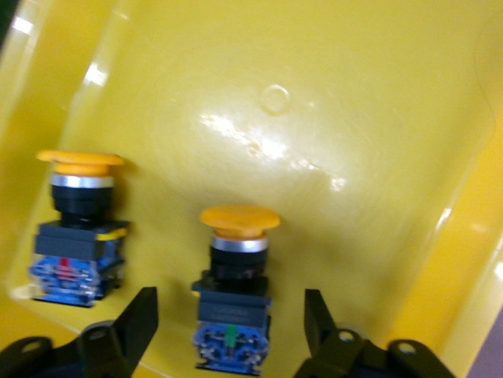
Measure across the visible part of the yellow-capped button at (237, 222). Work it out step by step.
Physical size ≈ 3.8 cm
Opposite edges: (202, 222), (279, 222)
Size in pixels = 279 − 202 = 77 px
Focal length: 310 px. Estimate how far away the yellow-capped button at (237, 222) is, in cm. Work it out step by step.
Depth = focal length × physical size ÷ size in pixels = 310 × 3.8 ÷ 77 = 15.3 cm
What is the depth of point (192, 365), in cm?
17.5
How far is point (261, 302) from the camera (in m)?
0.141
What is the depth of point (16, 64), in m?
0.152
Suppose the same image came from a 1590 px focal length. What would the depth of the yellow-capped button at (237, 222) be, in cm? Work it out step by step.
Depth = focal length × physical size ÷ size in pixels = 1590 × 3.8 ÷ 77 = 78.5 cm
